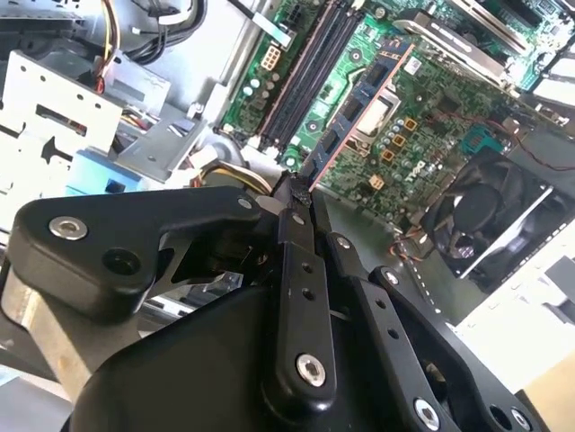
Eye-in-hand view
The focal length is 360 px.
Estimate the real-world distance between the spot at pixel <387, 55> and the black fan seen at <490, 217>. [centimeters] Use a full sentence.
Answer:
The distance separating the spot at pixel <387, 55> and the black fan seen at <490, 217> is roughly 18.1 cm.
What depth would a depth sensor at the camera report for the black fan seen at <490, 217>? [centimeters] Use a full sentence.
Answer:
Along the camera's viewing axis, the black fan seen at <490, 217> is 27.6 cm out.
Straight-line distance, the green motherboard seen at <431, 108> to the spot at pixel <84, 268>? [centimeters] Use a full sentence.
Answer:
A string stretched from the green motherboard seen at <431, 108> to the spot at pixel <84, 268> would measure 35.7 cm.
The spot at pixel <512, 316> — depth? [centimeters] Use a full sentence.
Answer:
From the lens, the spot at pixel <512, 316> is about 50.1 cm away.
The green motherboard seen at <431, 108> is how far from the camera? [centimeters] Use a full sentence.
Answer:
Looking through the camera, the green motherboard seen at <431, 108> is about 35.0 cm away.
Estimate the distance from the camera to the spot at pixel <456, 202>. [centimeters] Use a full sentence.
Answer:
The camera is separated from the spot at pixel <456, 202> by 31.8 cm.
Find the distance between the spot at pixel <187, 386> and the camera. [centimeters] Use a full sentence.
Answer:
The distance between the lens and the spot at pixel <187, 386> is 5.7 cm.
